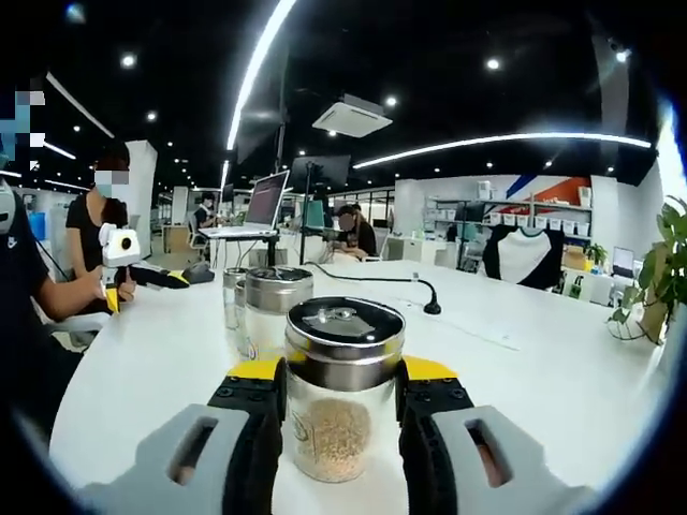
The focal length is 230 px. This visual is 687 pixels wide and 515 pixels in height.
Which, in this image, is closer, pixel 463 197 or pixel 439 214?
pixel 463 197

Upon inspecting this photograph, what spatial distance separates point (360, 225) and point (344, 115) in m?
1.69

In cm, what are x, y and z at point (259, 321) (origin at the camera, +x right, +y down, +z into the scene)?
(-5.9, 4.6, 15.2)

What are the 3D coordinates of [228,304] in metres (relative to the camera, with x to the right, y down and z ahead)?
(-0.159, 0.066, 0.286)

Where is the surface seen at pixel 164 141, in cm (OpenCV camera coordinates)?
(-404.2, -266.1, 347.8)

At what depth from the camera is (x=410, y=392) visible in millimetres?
73

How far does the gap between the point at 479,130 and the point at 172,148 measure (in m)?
6.69

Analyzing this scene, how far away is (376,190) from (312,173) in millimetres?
4127

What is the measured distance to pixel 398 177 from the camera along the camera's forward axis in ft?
18.32

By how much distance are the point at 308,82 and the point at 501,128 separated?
3.22 metres

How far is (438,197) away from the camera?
5.05 meters

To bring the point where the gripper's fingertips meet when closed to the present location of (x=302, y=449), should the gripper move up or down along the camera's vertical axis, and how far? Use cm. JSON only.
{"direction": "down", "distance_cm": 4.9}

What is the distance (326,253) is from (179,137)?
444.7cm

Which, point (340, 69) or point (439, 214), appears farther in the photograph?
point (439, 214)

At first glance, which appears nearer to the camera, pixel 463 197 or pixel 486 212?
pixel 486 212

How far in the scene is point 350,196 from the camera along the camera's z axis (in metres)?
6.09

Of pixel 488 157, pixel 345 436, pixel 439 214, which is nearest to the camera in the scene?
pixel 345 436

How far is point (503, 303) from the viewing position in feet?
1.59

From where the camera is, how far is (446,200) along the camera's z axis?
4.89 m

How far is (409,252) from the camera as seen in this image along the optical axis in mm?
3418

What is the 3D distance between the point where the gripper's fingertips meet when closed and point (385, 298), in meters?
0.39

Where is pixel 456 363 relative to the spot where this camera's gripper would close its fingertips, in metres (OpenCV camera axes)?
(0.138, 0.082, 0.116)

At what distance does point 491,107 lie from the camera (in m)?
2.27

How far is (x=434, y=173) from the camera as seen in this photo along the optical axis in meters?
5.09

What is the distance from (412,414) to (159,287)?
43.1 centimetres

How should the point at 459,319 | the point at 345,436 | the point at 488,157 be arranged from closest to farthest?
the point at 345,436 → the point at 459,319 → the point at 488,157

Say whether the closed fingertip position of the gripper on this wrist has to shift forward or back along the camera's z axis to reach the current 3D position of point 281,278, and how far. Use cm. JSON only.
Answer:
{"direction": "forward", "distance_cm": 3.0}
